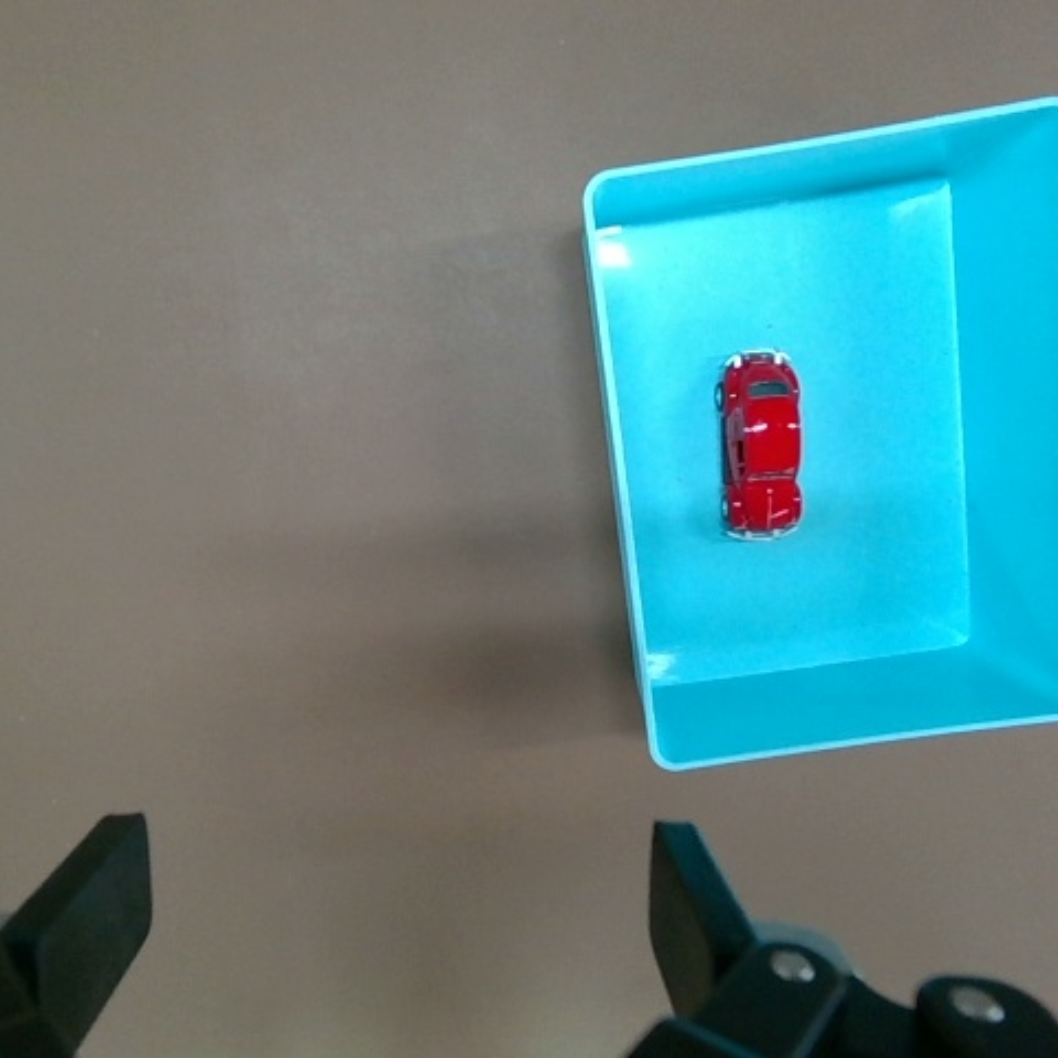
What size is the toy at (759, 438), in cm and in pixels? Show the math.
Actual size ≈ 11.3 cm
Edge pixels: (754, 351), (765, 538)
Size in the image = √((765 − 754)² + (538 − 351)²) = 187 px
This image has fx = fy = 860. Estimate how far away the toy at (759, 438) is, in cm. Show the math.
Distance = focal length × actual size / size in the image = 860 × 11.3 / 187 = 52.0 cm
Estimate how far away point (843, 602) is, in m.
0.552
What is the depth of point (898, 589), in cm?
54.9
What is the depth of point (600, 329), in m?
0.436
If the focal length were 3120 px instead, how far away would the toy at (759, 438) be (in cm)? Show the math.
Distance = focal length × actual size / size in the image = 3120 × 11.3 / 187 = 188.5 cm
